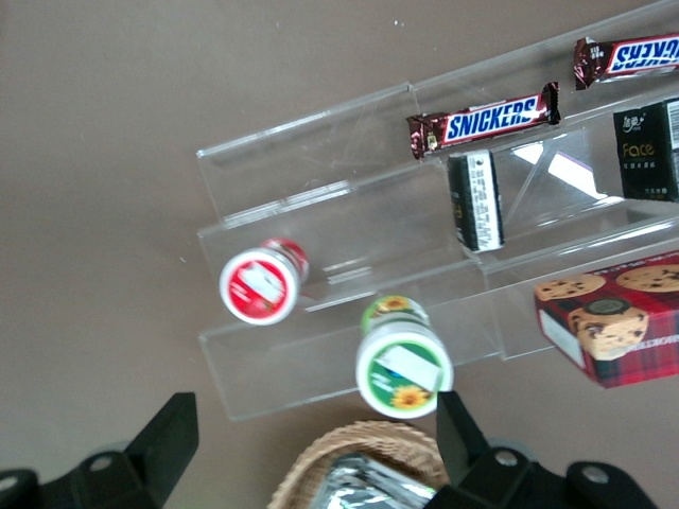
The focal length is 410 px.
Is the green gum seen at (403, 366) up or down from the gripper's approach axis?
down
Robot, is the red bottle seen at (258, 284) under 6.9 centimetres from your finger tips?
nope
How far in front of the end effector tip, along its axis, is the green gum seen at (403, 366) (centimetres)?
~7.7 centimetres
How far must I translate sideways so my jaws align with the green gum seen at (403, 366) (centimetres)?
right 4.3 centimetres
